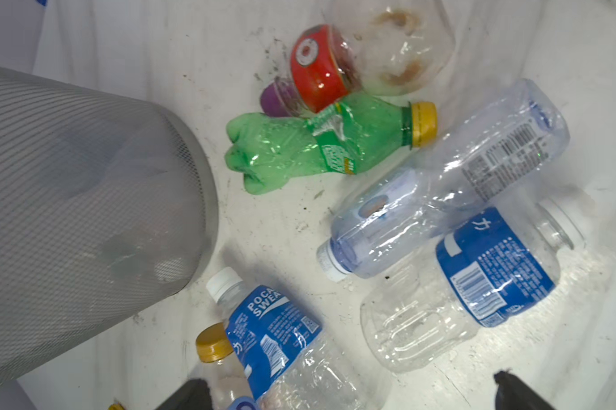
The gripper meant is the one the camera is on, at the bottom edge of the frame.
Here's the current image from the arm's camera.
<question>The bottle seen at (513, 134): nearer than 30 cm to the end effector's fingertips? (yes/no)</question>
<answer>Yes</answer>
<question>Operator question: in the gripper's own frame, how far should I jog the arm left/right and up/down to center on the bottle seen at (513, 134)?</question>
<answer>Right by 9.3 cm, then up by 5.1 cm</answer>
